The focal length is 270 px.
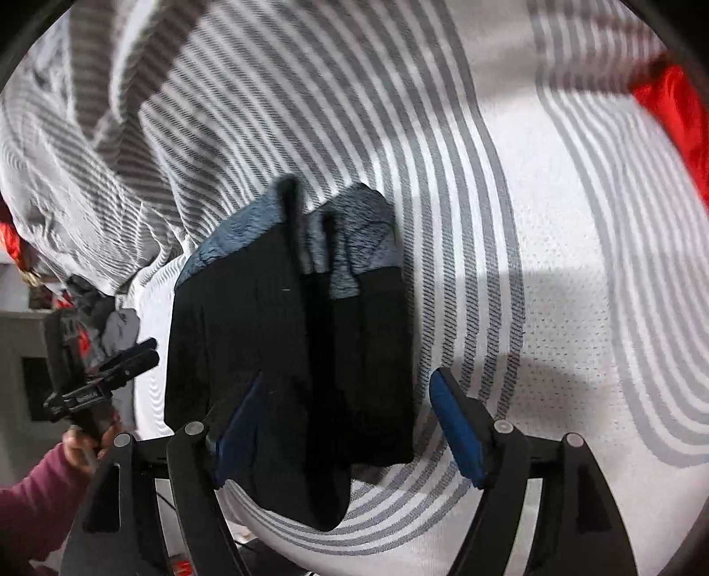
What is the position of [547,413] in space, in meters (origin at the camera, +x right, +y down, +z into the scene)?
(0.123, 0.069, 0.126)

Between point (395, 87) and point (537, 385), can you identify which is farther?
point (395, 87)

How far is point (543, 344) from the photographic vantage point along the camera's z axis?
0.442ft

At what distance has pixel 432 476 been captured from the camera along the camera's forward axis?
0.158m

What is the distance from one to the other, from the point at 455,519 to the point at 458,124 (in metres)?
0.316

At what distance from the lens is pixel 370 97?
0.189 metres

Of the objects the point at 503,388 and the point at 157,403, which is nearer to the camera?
the point at 503,388

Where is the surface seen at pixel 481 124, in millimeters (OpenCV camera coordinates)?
(110, -149, 174)

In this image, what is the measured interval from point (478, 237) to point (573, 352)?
10.0 cm

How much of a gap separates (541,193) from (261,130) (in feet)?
0.817

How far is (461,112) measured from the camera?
7.28 inches

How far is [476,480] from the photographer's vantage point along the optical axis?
0.198 feet

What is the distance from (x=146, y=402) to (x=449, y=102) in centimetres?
81.8

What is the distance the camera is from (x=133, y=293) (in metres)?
0.624

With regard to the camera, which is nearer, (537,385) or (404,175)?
(537,385)

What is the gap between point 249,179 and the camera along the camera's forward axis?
0.886ft

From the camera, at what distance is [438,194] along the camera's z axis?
0.620 feet
